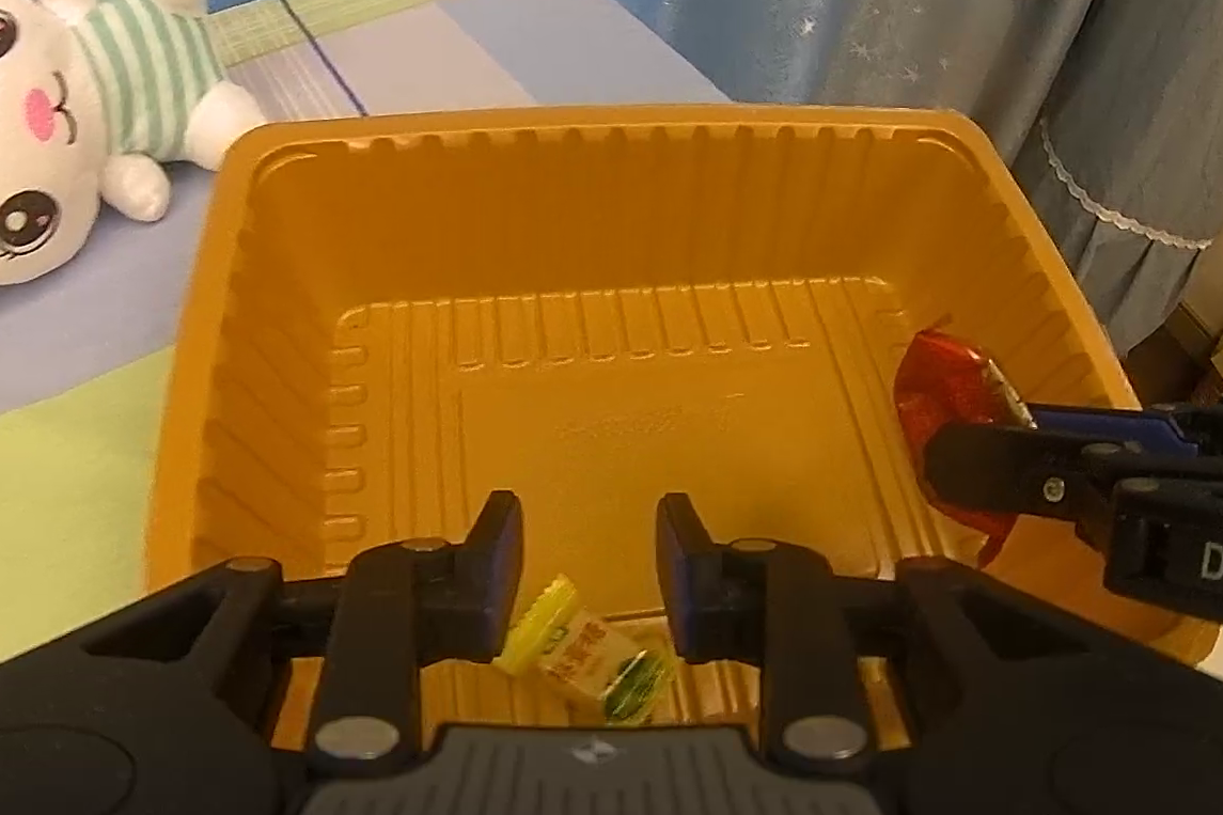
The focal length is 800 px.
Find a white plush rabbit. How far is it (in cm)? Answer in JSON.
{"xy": [27, 132], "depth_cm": 23.6}
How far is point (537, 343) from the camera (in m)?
0.281
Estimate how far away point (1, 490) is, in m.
0.221
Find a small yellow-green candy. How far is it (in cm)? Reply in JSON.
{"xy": [588, 651], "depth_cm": 20.5}
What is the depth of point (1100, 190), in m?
1.004
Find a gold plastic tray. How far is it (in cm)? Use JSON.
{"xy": [272, 303], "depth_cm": 23.1}
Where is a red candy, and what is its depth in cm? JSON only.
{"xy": [951, 384], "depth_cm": 17.7}
